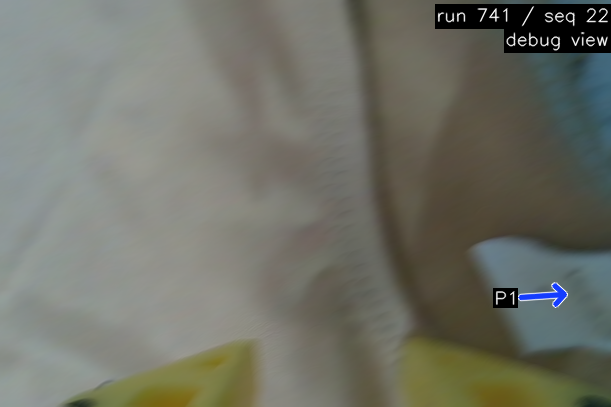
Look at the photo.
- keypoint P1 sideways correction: 1.7 in right
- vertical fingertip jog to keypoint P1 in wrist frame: 1.0 in up
